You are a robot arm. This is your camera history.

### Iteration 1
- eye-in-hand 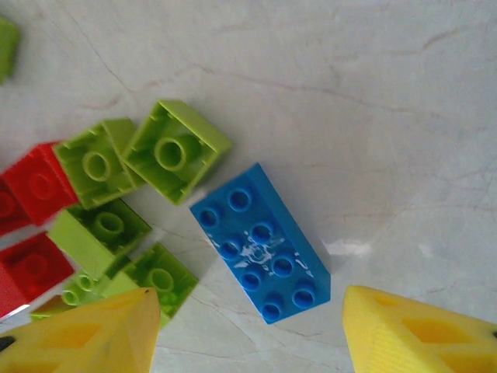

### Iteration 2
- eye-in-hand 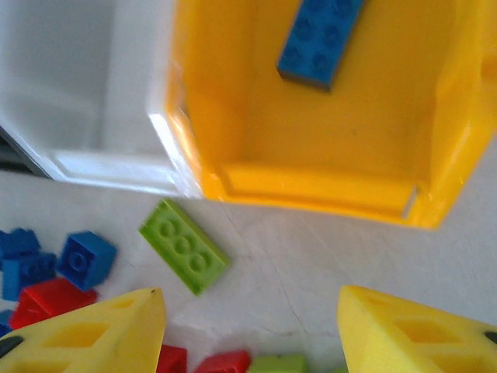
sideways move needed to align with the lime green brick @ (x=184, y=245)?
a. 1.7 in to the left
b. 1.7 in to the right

a.

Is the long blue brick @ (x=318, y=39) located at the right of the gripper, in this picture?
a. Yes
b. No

a.

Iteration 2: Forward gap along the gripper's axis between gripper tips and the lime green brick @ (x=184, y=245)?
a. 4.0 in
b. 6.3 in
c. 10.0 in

a.


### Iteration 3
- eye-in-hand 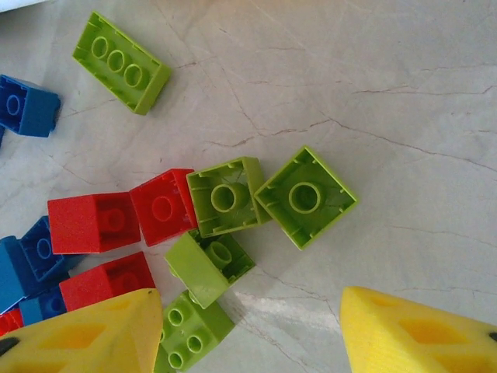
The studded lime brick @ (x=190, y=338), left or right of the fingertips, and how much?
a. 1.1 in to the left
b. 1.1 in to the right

a.

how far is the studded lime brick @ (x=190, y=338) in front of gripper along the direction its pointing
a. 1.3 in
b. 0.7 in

a.

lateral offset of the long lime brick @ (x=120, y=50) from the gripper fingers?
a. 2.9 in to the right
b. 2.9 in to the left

b.

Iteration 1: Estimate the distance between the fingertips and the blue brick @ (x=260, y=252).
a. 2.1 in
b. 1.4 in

b.


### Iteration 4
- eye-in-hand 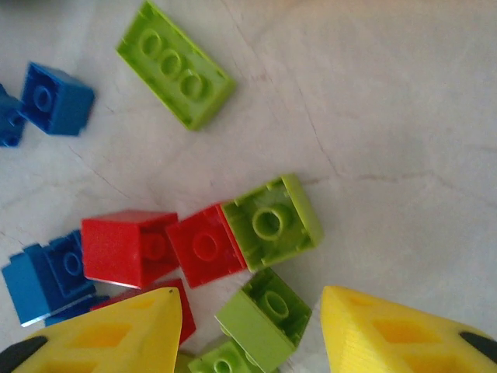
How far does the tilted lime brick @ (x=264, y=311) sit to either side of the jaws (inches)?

0.3 in to the right.


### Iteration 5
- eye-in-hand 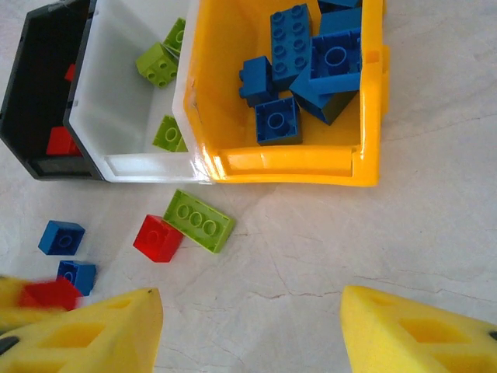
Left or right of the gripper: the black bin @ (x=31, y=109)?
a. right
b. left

b.

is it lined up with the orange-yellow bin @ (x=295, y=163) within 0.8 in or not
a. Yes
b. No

b.

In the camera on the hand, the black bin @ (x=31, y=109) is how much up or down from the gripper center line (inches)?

0.1 in up.


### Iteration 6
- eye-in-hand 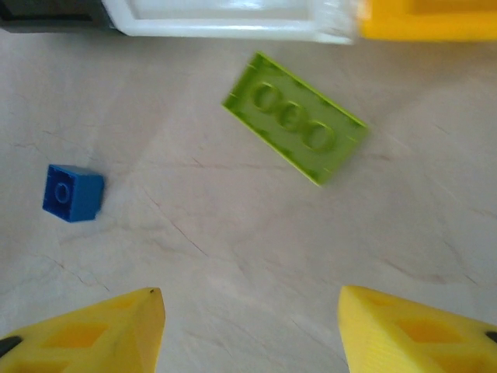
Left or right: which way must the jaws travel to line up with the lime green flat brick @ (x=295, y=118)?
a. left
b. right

b.

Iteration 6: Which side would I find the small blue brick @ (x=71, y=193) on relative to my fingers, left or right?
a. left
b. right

a.

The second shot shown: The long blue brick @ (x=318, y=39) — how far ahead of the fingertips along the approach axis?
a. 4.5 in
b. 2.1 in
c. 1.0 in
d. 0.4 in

a.

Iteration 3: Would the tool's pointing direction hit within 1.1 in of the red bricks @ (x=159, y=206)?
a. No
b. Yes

a.

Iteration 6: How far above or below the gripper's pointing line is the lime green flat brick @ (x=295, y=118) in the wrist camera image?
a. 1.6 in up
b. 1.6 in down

a.

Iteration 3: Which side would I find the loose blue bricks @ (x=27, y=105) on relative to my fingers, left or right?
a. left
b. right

a.

